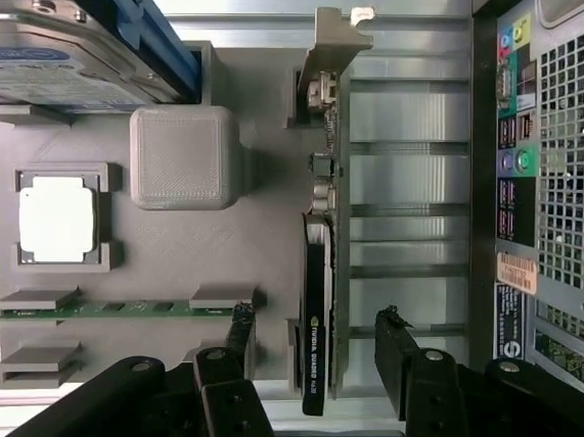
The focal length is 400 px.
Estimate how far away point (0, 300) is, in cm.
22.5
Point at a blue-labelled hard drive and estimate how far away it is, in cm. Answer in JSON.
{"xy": [54, 59], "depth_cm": 13.8}
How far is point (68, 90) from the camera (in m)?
0.18
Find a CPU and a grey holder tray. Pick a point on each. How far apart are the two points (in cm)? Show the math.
CPU: pixel (57, 216), depth ≈ 23.1 cm
Grey holder tray: pixel (264, 253), depth ≈ 25.3 cm
Difference across the image ≈ 12.0 cm
Depth difference = 25.3 - 23.1 = 2.2 cm
Total distance = √(difference across the image² + depth difference²) = √(12.0² + 2.2²) = 12.2 cm
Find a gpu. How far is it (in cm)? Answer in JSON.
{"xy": [318, 294], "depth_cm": 17.8}
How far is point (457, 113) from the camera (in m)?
0.26
